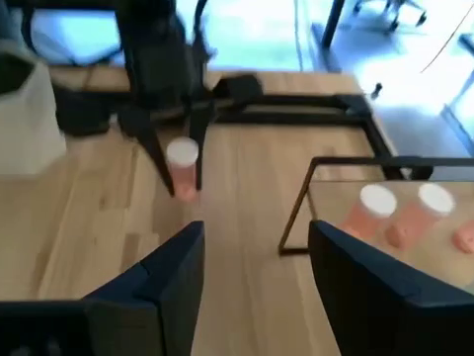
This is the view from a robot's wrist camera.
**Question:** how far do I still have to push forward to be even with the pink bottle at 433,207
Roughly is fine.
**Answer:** 5 inches

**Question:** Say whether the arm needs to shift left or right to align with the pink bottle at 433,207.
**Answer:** right

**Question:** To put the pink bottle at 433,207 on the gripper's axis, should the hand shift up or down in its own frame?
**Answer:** down

